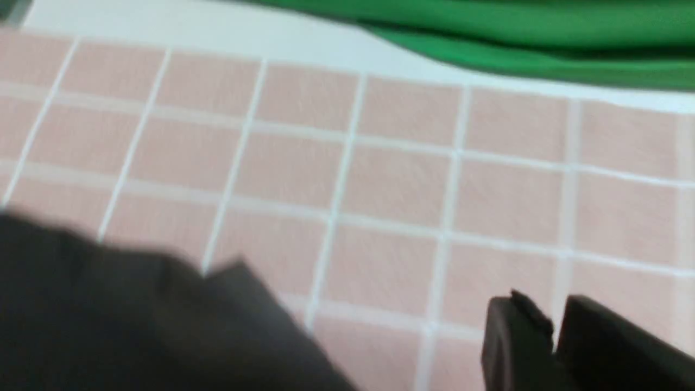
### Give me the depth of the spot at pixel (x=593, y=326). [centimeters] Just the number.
9

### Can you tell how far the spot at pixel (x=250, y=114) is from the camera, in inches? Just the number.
8

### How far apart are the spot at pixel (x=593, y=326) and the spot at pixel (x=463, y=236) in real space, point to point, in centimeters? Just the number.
9

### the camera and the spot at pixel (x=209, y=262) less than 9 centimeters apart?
no

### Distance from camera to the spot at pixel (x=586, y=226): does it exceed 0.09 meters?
yes

